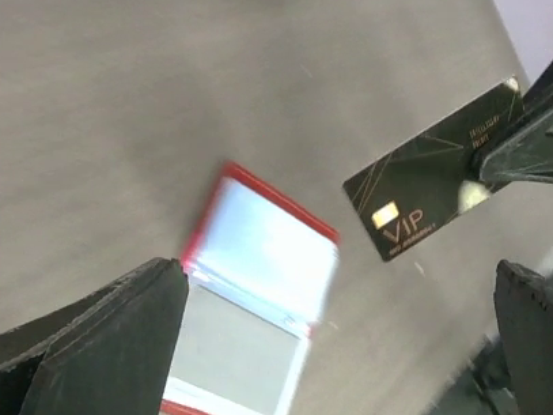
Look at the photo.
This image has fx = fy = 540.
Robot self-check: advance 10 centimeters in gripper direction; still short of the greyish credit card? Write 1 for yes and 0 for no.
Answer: 0
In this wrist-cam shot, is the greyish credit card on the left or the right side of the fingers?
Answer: Right.
